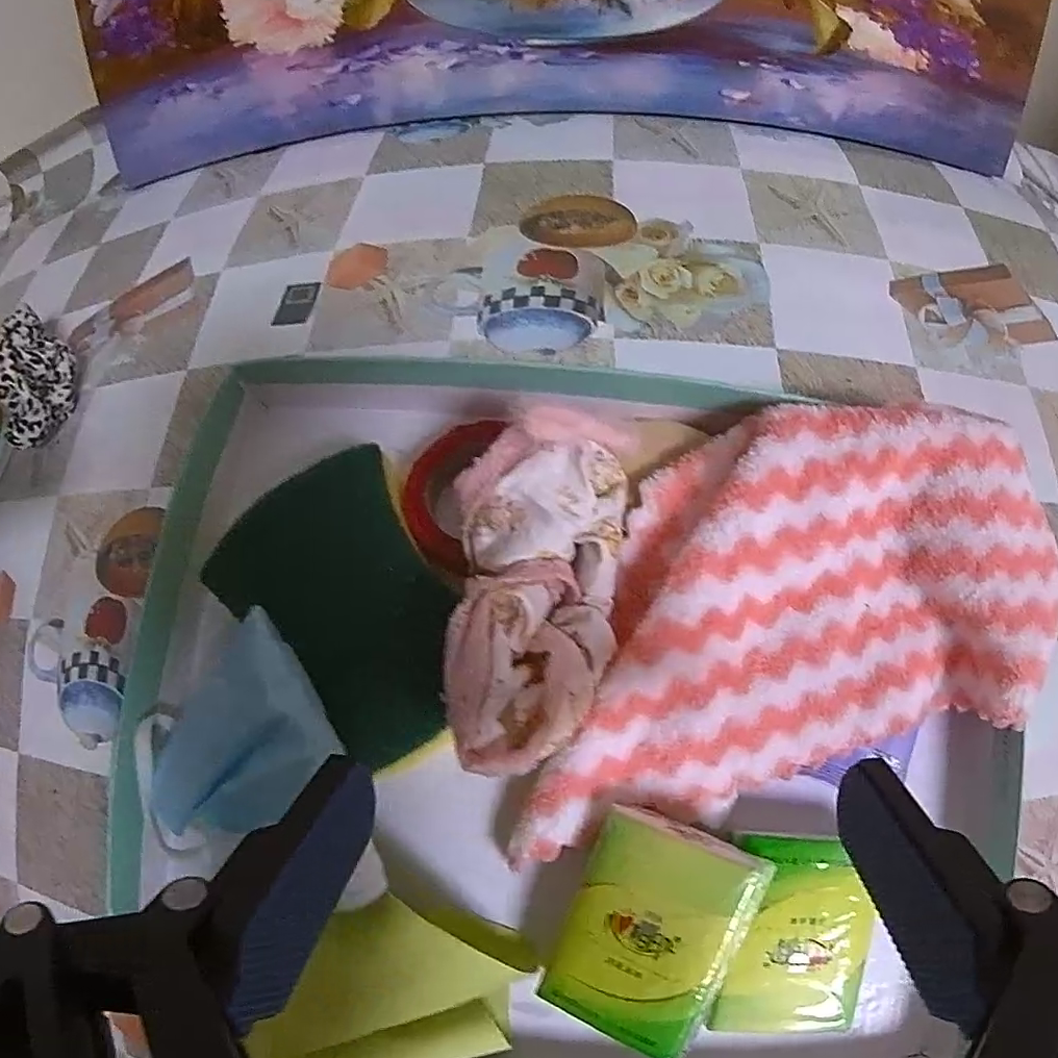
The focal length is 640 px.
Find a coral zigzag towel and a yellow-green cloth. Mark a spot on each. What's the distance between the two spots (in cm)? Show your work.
Coral zigzag towel: at (834, 575), depth ≈ 18.4 cm
Yellow-green cloth: at (388, 993), depth ≈ 14.0 cm
Offset across the image ≈ 17.1 cm
Depth offset = 18.4 - 14.0 = 4.4 cm
Distance = √(offset across the image² + depth offset²) = √(17.1² + 4.4²) = 17.7 cm
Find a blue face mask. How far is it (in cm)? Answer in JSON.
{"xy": [250, 739], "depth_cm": 14.0}
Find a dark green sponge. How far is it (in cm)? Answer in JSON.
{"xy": [325, 551], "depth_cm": 18.3}
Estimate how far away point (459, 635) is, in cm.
15.0
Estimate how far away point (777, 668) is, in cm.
18.0
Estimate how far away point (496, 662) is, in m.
0.145
